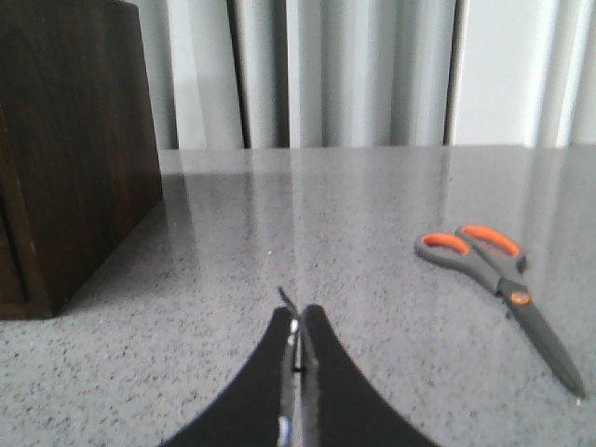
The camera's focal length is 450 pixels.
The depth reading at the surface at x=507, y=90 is 695 millimeters.
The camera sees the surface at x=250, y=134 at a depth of 753 millimeters.
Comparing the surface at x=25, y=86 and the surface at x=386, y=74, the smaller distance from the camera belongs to the surface at x=25, y=86.
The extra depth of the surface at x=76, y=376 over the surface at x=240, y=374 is 170 millimeters.
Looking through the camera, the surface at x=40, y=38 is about 289 millimeters away.
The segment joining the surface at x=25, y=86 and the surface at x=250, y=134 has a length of 488 millimeters.
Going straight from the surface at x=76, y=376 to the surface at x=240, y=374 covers 212 millimeters.
